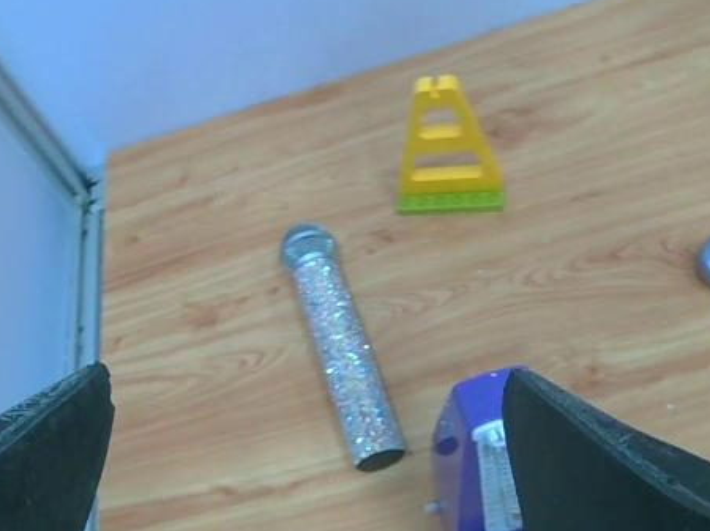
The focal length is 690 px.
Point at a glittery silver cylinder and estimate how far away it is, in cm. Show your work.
Position in the image: (308, 252)
Edges: (318, 354), (366, 337)
Apparent span = √((366 - 318)² + (354 - 337)²) = 51 px
True span ≈ 4.1 cm
Depth = focal length × true span / apparent span = 690 × 4.1 / 51 = 55.5 cm
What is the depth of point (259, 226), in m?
0.688
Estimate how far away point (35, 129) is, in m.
0.752
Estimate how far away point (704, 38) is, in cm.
67.2
